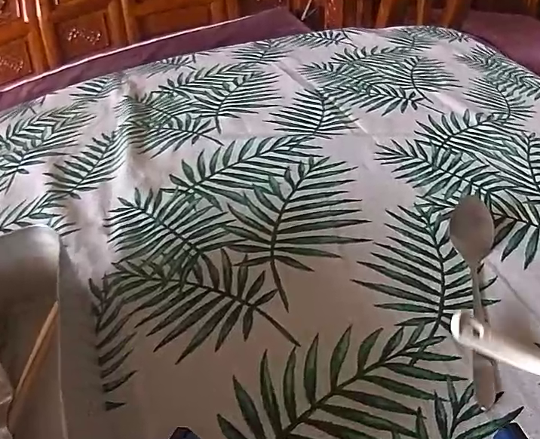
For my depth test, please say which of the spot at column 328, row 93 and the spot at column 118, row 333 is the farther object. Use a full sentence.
Between the spot at column 328, row 93 and the spot at column 118, row 333, the object deeper in the scene is the spot at column 328, row 93.
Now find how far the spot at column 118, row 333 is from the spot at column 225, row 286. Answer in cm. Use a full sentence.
The Euclidean distance from the spot at column 225, row 286 to the spot at column 118, row 333 measures 6.5 cm.
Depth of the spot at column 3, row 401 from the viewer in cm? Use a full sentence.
From the lens, the spot at column 3, row 401 is about 19.4 cm away.
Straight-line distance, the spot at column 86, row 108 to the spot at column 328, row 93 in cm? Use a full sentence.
distance from the spot at column 86, row 108 to the spot at column 328, row 93 is roughly 27.0 cm
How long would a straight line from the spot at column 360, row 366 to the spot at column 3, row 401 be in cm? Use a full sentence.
The distance of the spot at column 360, row 366 from the spot at column 3, row 401 is about 18.2 cm.
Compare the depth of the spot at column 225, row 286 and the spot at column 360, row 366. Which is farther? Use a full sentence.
For the spot at column 225, row 286 versus the spot at column 360, row 366, the deeper object is the spot at column 225, row 286.
